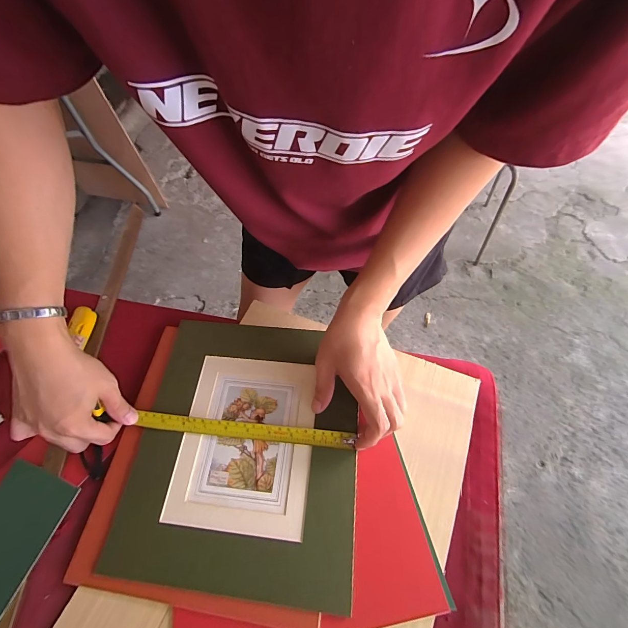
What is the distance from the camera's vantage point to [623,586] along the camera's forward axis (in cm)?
86.7

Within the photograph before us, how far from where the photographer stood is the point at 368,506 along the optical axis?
0.327 meters

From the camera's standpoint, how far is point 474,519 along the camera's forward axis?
327mm

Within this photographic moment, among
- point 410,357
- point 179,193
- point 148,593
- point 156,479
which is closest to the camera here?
point 148,593

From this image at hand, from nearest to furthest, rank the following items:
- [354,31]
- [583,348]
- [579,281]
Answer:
1. [354,31]
2. [583,348]
3. [579,281]

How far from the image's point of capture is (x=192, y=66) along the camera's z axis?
0.232 m

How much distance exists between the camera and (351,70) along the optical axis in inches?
7.55

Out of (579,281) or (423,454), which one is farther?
(579,281)

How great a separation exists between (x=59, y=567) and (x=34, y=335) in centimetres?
23.4

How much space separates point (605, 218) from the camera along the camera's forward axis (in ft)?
5.128

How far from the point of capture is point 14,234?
11.42 inches

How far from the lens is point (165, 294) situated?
4.582ft

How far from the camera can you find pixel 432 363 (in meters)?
0.414

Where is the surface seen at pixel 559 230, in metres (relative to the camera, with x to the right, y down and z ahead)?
(1.129, -0.380, 1.554)

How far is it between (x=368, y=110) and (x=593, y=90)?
0.451 feet

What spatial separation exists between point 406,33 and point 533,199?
5.903ft

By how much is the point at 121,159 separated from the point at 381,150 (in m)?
1.658

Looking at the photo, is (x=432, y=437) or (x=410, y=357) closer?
(x=432, y=437)

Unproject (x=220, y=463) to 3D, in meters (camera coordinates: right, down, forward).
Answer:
(-0.104, 0.166, 0.354)

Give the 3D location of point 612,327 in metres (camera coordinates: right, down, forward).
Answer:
(1.142, 0.057, 1.279)

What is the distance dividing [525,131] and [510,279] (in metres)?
1.326

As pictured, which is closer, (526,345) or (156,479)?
(156,479)

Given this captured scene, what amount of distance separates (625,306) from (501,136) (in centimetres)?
152.1
